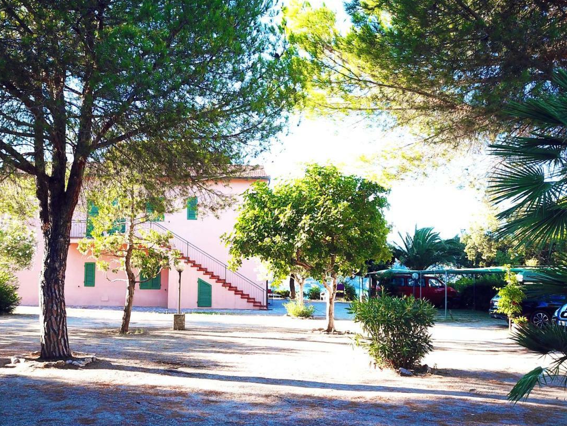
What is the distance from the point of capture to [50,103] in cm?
676

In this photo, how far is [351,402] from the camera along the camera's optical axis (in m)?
6.20

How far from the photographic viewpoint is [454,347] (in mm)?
12322

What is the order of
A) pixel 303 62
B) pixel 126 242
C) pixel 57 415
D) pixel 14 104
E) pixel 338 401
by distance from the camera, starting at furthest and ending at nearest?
pixel 126 242 > pixel 303 62 > pixel 14 104 > pixel 338 401 > pixel 57 415

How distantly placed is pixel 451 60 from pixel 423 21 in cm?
84

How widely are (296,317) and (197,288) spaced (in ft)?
19.4

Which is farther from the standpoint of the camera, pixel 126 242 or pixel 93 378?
pixel 126 242

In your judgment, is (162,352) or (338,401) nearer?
(338,401)

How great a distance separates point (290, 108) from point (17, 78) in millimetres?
4085

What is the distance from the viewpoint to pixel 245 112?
8163mm

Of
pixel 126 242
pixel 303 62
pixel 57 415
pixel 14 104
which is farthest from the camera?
pixel 126 242

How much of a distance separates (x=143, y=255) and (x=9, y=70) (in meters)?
7.09

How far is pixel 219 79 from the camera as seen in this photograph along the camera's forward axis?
7.68 meters

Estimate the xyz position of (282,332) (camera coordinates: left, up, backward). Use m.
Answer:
(0.02, -3.41, -15.08)

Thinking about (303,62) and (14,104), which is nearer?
(14,104)

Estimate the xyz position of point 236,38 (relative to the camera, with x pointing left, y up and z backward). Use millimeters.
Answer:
(666, 2476, -7570)

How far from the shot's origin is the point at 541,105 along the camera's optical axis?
4.23 metres

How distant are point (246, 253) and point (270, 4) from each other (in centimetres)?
774

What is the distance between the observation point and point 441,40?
8.30m

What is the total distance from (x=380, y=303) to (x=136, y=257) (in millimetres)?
7009

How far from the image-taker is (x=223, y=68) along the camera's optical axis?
763 centimetres

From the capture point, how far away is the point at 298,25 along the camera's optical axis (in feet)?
33.7

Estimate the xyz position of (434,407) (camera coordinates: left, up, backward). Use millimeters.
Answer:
(-1722, -2211, -6047)
